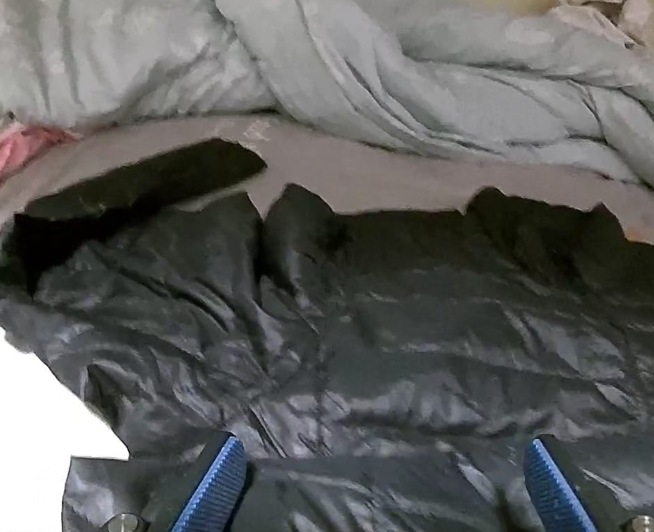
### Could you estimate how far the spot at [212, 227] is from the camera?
Approximately 26.9 cm.

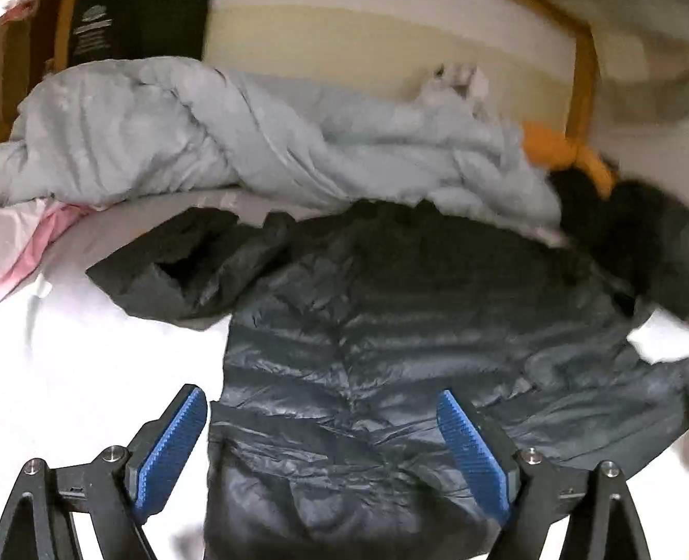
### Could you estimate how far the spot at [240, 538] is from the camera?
Approximately 12.5 cm.

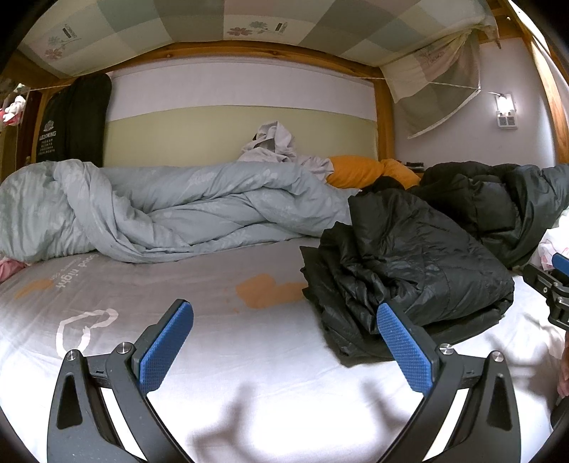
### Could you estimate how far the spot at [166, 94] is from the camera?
Approximately 75.2 cm.

